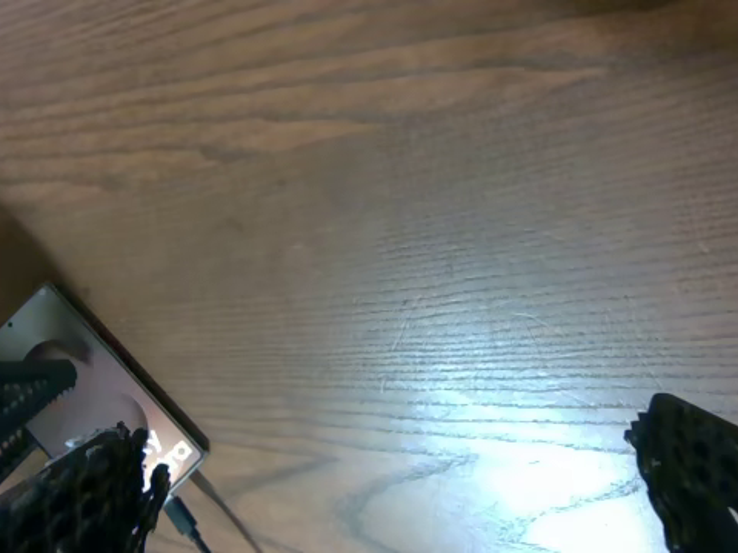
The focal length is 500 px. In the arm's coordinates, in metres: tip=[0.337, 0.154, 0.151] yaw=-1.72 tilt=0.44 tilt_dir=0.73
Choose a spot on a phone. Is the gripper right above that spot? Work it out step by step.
Phone: at (46, 329)
Spot straight below the gripper: (485, 298)
Gap right in the image ≈ -0.288 m
Gap up in the image ≈ -0.039 m
Image right, in the arm's axes = (cos(yaw), sin(yaw)) = (cos(-1.72), sin(-1.72)) = (-0.149, -0.989)
Image up, in the arm's axes = (-sin(yaw), cos(yaw)) = (0.989, -0.149)
Move = gap right * image right + gap up * image up = -0.288 * (-0.149, -0.989) + (-0.039) * (0.989, -0.149) = (0.004, 0.291) m
New position = tip + move = (0.337, 0.154) + (0.004, 0.291) = (0.341, 0.445) m
Distance to move = sqrt(0.004^2 + 0.291^2) = 0.291 m
Lined up (within 0.02 m)? 0.291 >= 0.02, so no
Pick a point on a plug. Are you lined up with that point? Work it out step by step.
Plug: at (180, 510)
Spot straight below the gripper: (485, 298)
Gap right in the image ≈ -0.197 m
Gap up in the image ≈ -0.161 m
Image right, in the arm's axes = (cos(yaw), sin(yaw)) = (cos(-1.72), sin(-1.72)) = (-0.149, -0.989)
Image up, in the arm's axes = (-sin(yaw), cos(yaw)) = (0.989, -0.149)
Move = gap right * image right + gap up * image up = -0.197 * (-0.149, -0.989) + (-0.161) * (0.989, -0.149) = (-0.130, 0.219) m
New position = tip + move = (0.337, 0.154) + (-0.130, 0.219) = (0.207, 0.373) m
Distance to move = sqrt((-0.130)^2 + 0.219^2) = 0.255 m
Lined up (within 0.02 m)? 0.255 >= 0.02, so no
